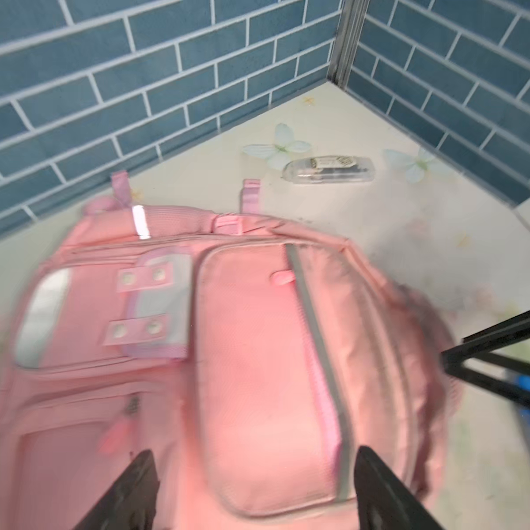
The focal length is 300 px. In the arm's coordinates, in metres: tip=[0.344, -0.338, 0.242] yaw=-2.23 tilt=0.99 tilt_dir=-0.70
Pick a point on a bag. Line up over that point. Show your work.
Bag: at (218, 341)
Where the gripper would land: (236, 470)
Offset right in the picture ≈ -0.018 m
Offset up in the picture ≈ 0.094 m
Picture right, in the arm's axes = (cos(yaw), sin(yaw)) = (cos(-2.23), sin(-2.23)) = (-0.612, -0.790)
Picture up, in the arm's axes = (-sin(yaw), cos(yaw)) = (0.790, -0.612)
Move = offset right × picture right + offset up × picture up = -0.018 × (-0.612, -0.790) + 0.094 × (0.790, -0.612) = (0.085, -0.043) m
New position = tip + move = (0.344, -0.338) + (0.085, -0.043) = (0.429, -0.381) m
Length of the move = √(0.085² + (-0.043)²) = 0.095 m
Lined up already (within 0.02 m)? 0.095 ≥ 0.02, so no
